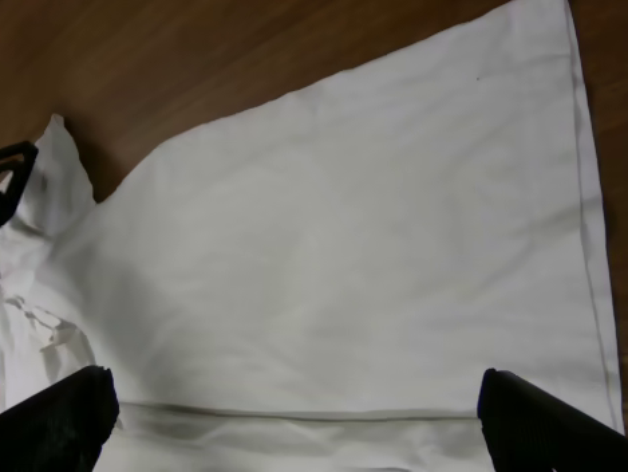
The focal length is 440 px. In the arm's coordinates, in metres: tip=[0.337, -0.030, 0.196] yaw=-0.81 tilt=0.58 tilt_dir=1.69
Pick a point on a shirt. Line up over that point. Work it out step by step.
Shirt: at (342, 244)
Where the gripper would land: (450, 259)
Error right in the image ≈ -0.075 m
Error up in the image ≈ 0.004 m
Image right, in the arm's axes = (cos(yaw), sin(yaw)) = (cos(-0.81), sin(-0.81)) = (0.689, -0.724)
Image up, in the arm's axes = (-sin(yaw), cos(yaw)) = (0.724, 0.689)
Move = error right × image right + error up × image up = -0.075 × (0.689, -0.724) + 0.004 × (0.724, 0.689) = (-0.049, 0.057) m
New position = tip + move = (0.337, -0.030) + (-0.049, 0.057) = (0.288, 0.027) m
Length of the move = √((-0.049)² + 0.057²) = 0.075 m
Lined up before the move (within 0.02 m)? 0.075 ≥ 0.02, so no
